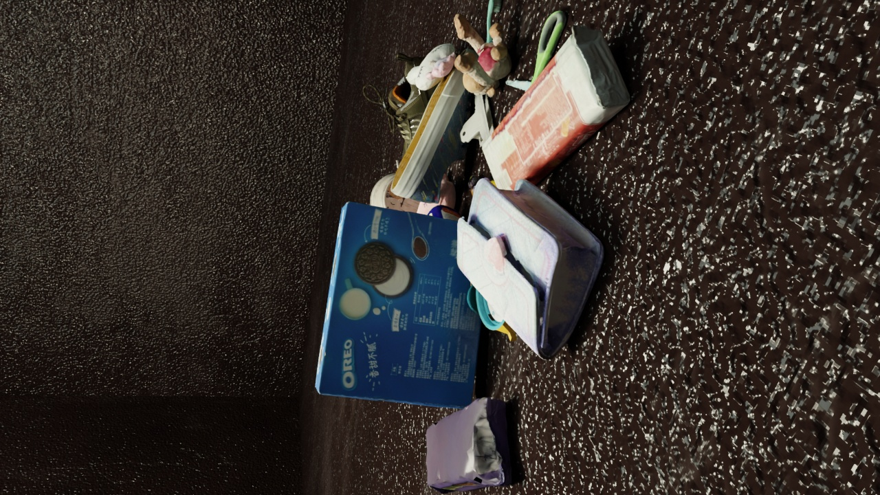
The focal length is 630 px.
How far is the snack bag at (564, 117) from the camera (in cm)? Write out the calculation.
Edge pixels: (609, 47), (498, 188)
True size ≈ 18.0 cm
Size in the image = sqrt((609 - 498)^2 + (188 - 47)^2) = 179 px
Depth = focal length * true size / size in the image = 630 * 18.0 / 179 = 63.4 cm
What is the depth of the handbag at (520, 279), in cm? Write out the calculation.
Edge pixels: (457, 220), (577, 323)
True size ≈ 15.5 cm
Size in the image = sqrt((577 - 457)^2 + (323 - 220)^2) = 158 px
Depth = focal length * true size / size in the image = 630 * 15.5 / 158 = 61.8 cm
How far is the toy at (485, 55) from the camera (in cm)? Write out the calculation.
Edge pixels: (493, 24), (492, 96)
True size ≈ 9.2 cm
Size in the image = sqrt((493 - 492)^2 + (96 - 24)^2) = 72 px
Depth = focal length * true size / size in the image = 630 * 9.2 / 72 = 80.5 cm
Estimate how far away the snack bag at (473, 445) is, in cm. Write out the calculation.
Edge pixels: (477, 398), (476, 489)
True size ≈ 11.1 cm
Size in the image = sqrt((477 - 476)^2 + (489 - 398)^2) = 91 px
Depth = focal length * true size / size in the image = 630 * 11.1 / 91 = 76.8 cm
